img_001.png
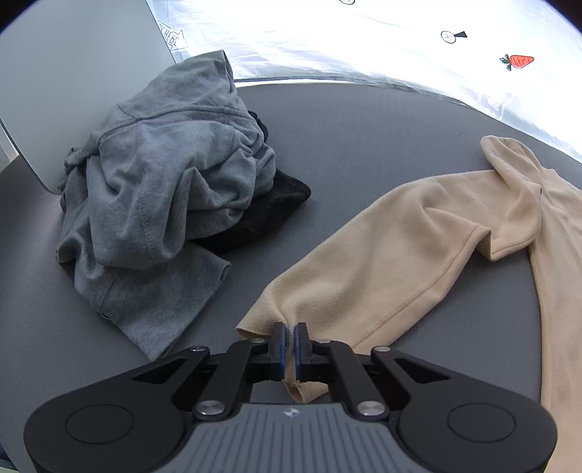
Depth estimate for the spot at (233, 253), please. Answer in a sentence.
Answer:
The camera is separated from the spot at (233, 253) by 22.3 centimeters.
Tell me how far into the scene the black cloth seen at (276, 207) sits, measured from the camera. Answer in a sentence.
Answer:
Seen from the camera, the black cloth seen at (276, 207) lies at a depth of 22.4 centimeters.
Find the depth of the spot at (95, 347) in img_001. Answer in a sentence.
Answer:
The distance from the camera to the spot at (95, 347) in img_001 comes out to 18.0 centimeters.
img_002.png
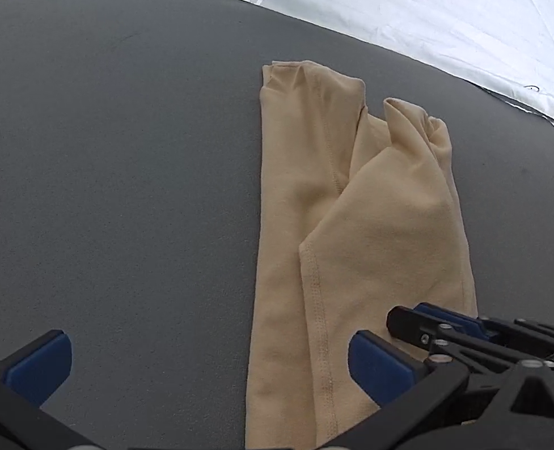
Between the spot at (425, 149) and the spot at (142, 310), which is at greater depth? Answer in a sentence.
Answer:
Looking at the spot at (425, 149) and the spot at (142, 310), the one further back is the spot at (425, 149).
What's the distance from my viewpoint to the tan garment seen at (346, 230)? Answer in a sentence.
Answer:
The tan garment seen at (346, 230) appears at a camera distance of 27.0 centimeters.
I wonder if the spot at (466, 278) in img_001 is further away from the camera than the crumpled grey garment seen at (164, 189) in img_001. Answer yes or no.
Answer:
Yes.
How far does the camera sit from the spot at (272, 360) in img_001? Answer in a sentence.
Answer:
The photo places the spot at (272, 360) in img_001 at a depth of 9.7 centimeters.
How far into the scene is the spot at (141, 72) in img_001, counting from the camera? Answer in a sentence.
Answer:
The spot at (141, 72) in img_001 is at a depth of 37.1 centimeters.
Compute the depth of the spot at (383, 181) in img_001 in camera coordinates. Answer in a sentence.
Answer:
The distance from the camera to the spot at (383, 181) in img_001 is 26.6 centimeters.
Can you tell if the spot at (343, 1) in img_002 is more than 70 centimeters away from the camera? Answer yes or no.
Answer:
No.
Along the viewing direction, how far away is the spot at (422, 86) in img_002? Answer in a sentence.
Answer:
The photo places the spot at (422, 86) in img_002 at a depth of 51.4 centimeters.
